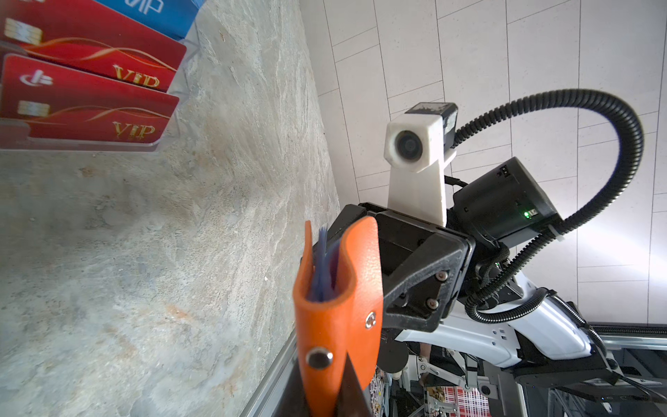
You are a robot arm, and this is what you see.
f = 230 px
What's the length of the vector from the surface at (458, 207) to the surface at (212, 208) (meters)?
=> about 0.256 m
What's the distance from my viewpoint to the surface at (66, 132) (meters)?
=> about 0.144 m
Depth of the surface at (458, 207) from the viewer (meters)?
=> about 0.224 m
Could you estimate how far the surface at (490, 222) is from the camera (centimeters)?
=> about 20.5 cm
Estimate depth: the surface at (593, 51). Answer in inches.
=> about 18.9 in
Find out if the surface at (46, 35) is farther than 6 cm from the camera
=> yes
